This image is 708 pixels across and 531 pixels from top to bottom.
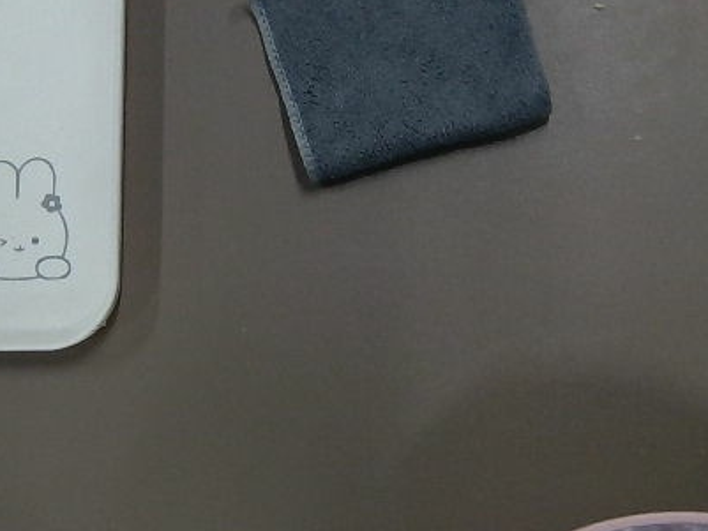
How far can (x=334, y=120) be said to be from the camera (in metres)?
0.393

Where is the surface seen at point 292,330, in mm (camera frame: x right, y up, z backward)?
(-30, -32, -394)

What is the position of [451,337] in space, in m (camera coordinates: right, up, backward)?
(0.046, -0.034, -0.386)

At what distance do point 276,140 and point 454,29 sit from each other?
0.101 m

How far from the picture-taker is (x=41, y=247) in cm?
41.0

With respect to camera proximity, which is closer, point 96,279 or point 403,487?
point 403,487

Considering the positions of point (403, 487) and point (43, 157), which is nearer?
point (403, 487)

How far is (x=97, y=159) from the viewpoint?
413 mm

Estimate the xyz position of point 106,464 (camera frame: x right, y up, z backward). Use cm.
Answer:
(-12.1, -9.7, -39.3)

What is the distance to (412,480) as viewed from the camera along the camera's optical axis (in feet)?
1.241

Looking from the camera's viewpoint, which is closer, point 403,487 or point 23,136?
point 403,487

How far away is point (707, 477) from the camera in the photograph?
0.366m

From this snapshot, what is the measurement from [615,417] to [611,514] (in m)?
0.043

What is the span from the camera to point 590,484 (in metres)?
0.370

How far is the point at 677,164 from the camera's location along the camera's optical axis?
38.6 cm

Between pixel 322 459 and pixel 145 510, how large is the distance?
0.090 meters

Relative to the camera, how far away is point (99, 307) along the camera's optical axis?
1.309 feet

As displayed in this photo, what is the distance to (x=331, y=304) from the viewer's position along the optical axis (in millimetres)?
393

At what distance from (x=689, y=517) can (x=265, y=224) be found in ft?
0.745

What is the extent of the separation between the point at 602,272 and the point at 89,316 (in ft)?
0.814

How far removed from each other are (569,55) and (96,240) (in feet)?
0.817
